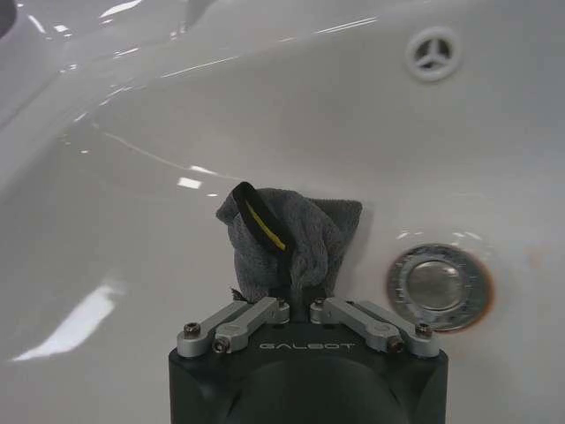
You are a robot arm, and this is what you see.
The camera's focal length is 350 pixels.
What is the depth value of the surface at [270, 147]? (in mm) 255 mm from the camera.
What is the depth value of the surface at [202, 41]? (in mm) 264 mm from the camera.
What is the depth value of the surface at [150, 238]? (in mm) 283 mm from the camera.
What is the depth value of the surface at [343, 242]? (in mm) 226 mm from the camera.
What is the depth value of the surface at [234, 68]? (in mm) 234 mm from the camera.
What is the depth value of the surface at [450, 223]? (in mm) 228 mm from the camera.
